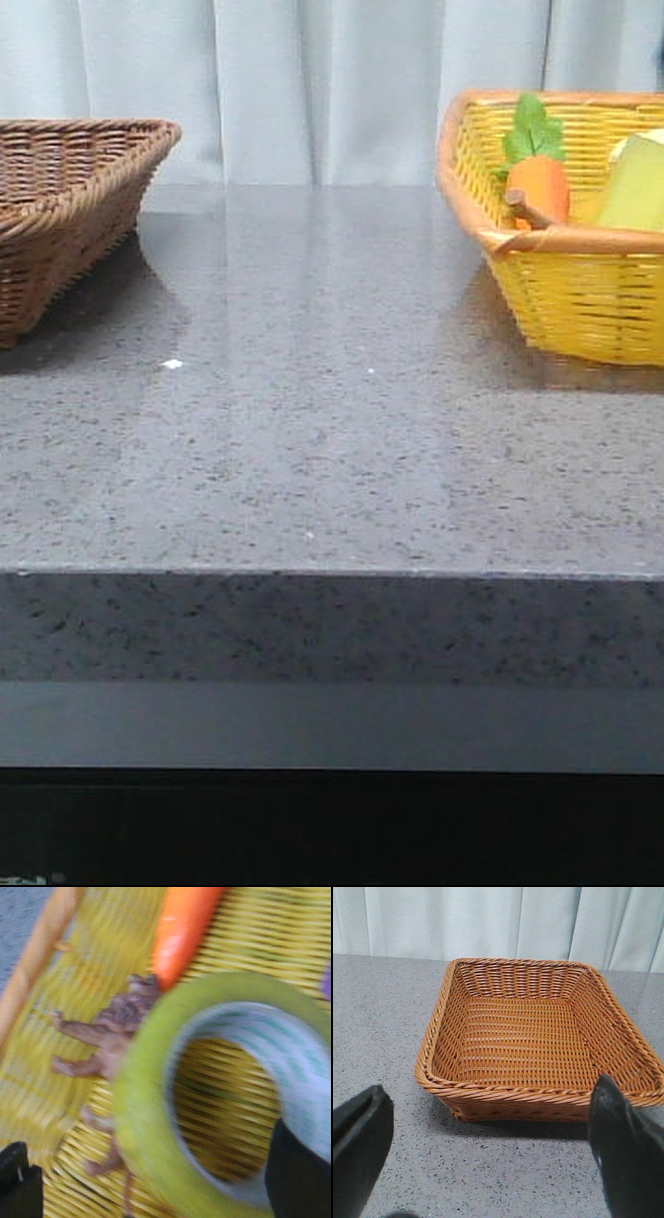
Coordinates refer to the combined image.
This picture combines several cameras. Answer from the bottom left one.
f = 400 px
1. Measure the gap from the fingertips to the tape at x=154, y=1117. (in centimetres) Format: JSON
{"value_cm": 4.4}
